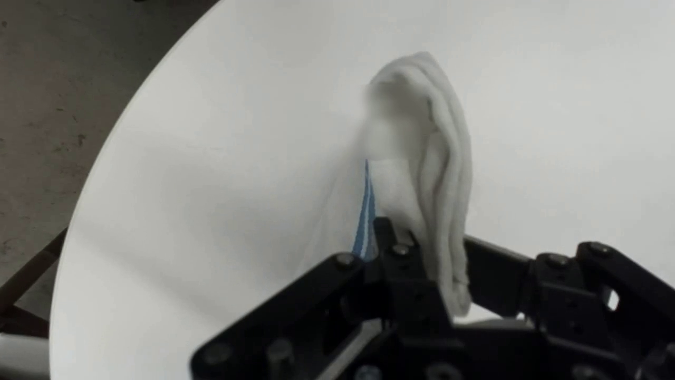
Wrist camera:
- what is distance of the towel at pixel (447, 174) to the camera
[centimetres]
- 13.9 cm
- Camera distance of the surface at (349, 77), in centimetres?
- 33.3 cm
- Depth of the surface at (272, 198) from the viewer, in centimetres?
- 34.3 cm
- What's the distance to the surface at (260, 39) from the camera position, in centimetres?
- 30.8 cm
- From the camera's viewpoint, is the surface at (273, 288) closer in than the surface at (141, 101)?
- No
